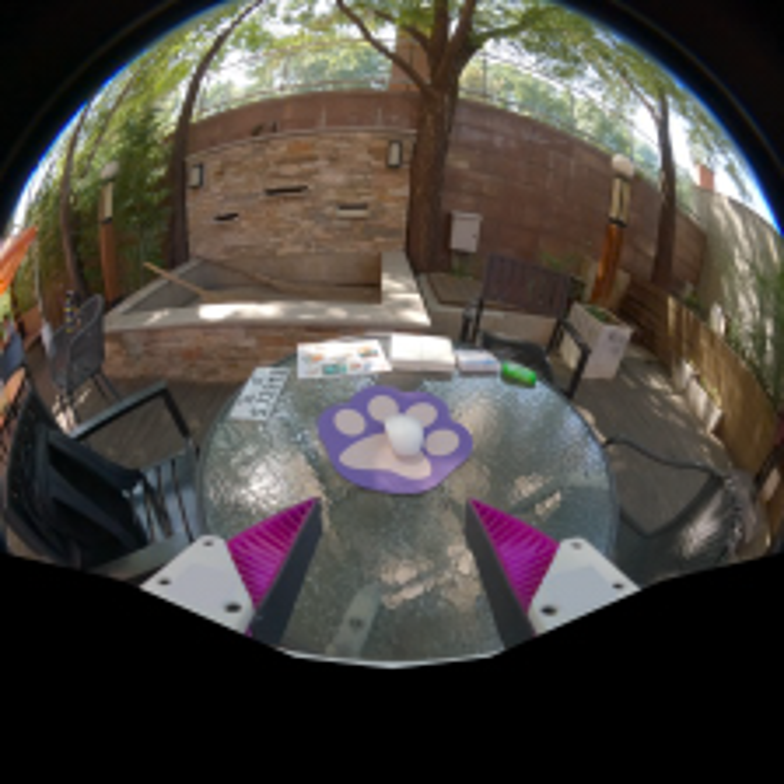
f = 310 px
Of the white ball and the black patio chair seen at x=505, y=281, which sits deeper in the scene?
The black patio chair.
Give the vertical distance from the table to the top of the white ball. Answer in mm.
Around 49 mm.
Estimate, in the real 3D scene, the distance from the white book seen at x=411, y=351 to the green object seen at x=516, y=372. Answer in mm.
Around 264 mm.
